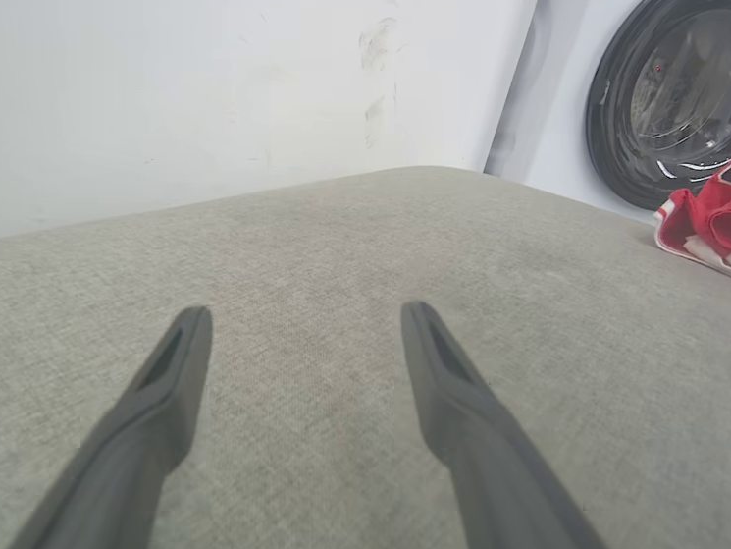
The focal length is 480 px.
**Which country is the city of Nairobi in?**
Nairobi is in Kenya.

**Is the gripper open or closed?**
The gripper is open.

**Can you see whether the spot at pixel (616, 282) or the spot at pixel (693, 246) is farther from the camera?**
I think the spot at pixel (693, 246).

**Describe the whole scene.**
Two grey gripper fingers reach over a plain grey-beige surface that looks like fabric or carpet. Behind it is a white upright surface with some smudges. At the right are a white front-loading machine with a round dark-rimmed door and a bunched red and white cloth.

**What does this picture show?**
It shows a gripper over a bare grey-beige surface, with a red and white cloth and what looks like a front-loading washer or dryer off to the right.

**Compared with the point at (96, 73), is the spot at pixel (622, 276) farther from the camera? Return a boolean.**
False

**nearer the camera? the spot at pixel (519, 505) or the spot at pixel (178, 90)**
The spot at pixel (519, 505) is the nearer one.

